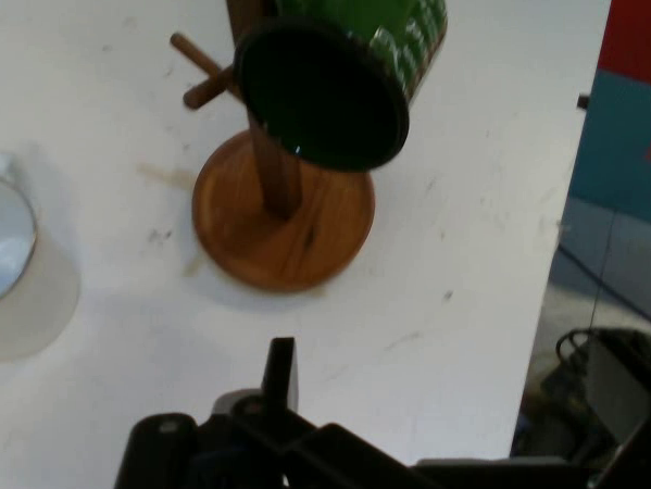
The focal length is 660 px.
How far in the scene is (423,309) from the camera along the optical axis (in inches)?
20.01

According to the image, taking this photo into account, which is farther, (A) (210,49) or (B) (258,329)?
(A) (210,49)

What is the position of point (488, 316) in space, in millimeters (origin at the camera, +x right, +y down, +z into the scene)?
(124, 55, 505)

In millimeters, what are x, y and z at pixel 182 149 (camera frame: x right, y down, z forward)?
(-126, -84, 576)

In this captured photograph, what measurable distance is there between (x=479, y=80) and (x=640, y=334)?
49.9cm

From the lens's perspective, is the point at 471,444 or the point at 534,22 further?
the point at 534,22

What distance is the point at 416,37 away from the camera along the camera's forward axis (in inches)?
12.03

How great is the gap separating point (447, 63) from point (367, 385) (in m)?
0.309

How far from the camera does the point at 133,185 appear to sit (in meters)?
0.561

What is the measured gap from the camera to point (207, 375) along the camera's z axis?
0.489 m

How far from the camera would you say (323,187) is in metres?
0.537

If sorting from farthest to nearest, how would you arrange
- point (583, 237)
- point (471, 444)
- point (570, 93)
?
point (583, 237)
point (570, 93)
point (471, 444)

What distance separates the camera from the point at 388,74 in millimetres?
288

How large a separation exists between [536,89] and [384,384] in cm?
30.2

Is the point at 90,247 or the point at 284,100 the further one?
the point at 90,247

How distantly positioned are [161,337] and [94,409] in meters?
0.068

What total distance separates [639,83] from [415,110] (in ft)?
1.581

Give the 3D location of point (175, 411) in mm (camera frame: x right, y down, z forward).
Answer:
(-108, 120, 475)

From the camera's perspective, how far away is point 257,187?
1.763 feet

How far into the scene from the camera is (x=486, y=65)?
0.606 metres

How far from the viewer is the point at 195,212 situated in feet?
1.729

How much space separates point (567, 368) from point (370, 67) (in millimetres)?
741

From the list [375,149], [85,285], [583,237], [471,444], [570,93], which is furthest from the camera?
[583,237]
